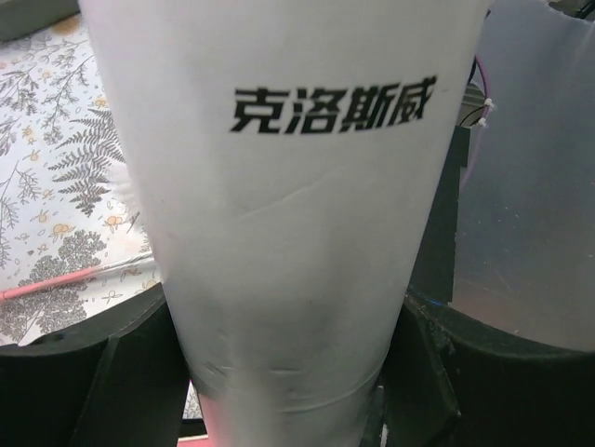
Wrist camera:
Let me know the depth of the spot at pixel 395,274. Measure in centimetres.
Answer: 8.0 centimetres
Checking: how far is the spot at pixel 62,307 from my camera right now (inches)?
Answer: 14.8 inches
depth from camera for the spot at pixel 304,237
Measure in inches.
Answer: 2.5 inches
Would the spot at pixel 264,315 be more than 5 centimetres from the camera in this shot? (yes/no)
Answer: yes
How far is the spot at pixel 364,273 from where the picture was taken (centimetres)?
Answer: 7.3 centimetres
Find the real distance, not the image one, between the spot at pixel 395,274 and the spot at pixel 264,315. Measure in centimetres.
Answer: 3.0 centimetres
